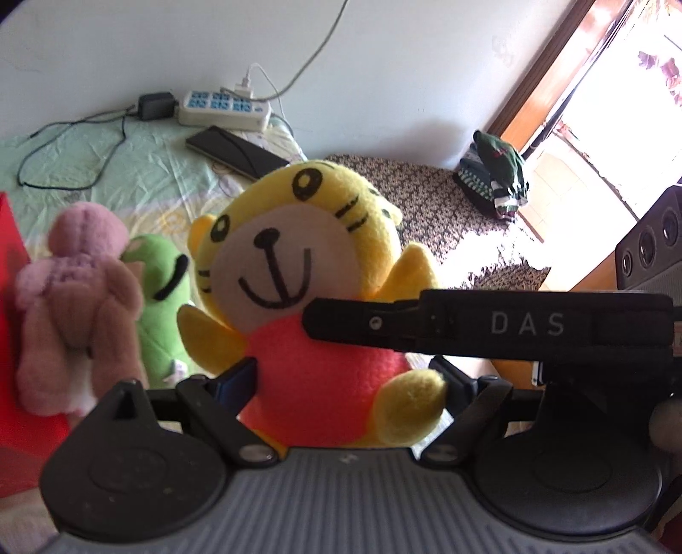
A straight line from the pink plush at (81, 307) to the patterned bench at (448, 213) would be 33 inches long.
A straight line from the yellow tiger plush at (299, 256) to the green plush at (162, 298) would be 5 inches long.
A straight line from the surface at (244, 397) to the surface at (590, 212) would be 93 inches long.
